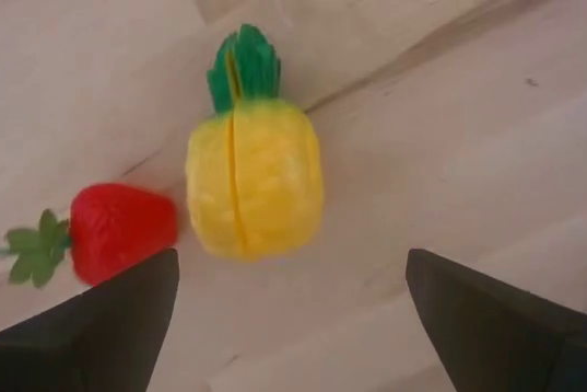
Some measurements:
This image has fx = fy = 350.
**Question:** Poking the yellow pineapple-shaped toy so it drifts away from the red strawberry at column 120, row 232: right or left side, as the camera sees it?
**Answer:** left

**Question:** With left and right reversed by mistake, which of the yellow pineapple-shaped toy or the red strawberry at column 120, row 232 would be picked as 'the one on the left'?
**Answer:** the yellow pineapple-shaped toy

